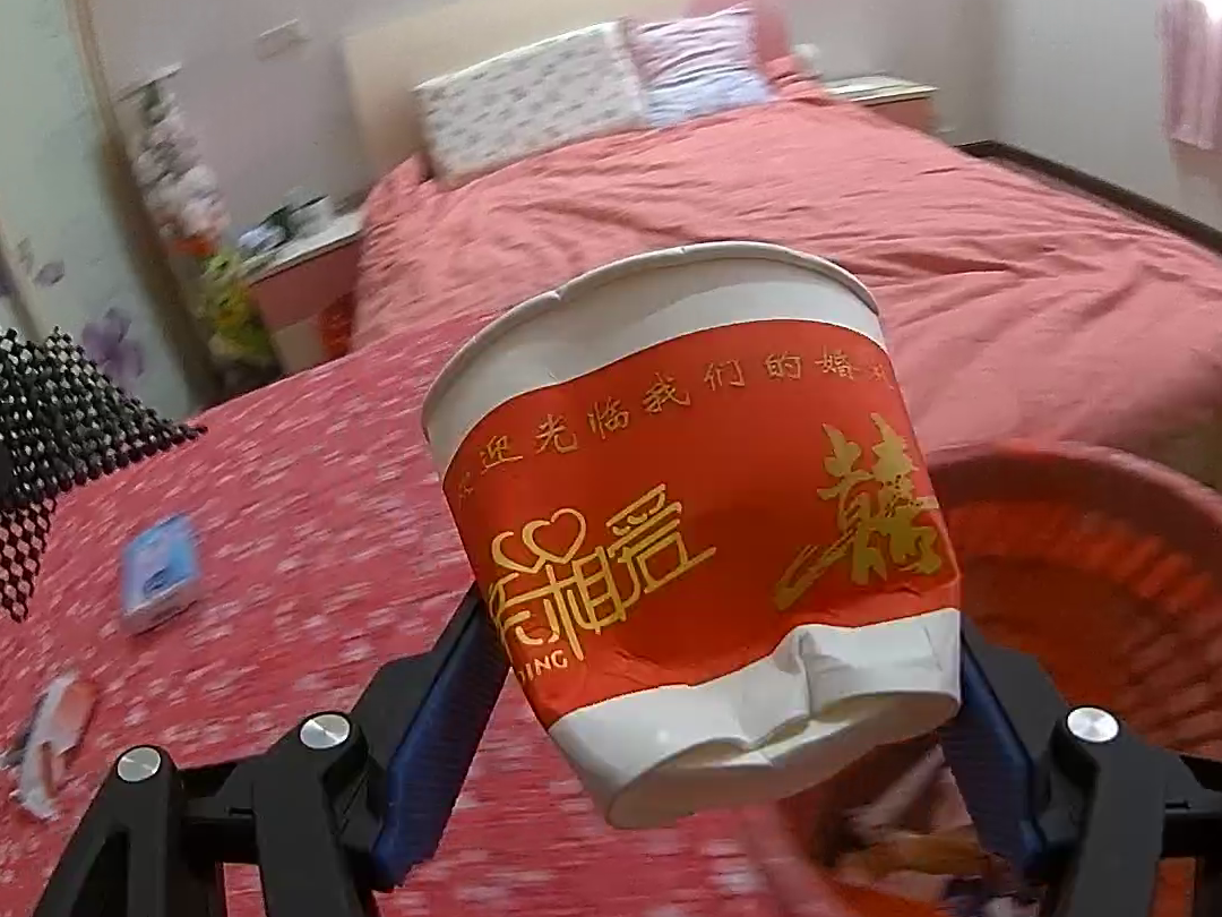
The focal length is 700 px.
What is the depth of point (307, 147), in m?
1.86
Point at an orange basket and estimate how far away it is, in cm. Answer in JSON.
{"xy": [1167, 581], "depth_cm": 29.9}
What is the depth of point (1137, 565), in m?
0.31
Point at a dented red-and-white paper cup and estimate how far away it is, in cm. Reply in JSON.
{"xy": [691, 513], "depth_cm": 8.8}
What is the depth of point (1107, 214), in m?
1.14
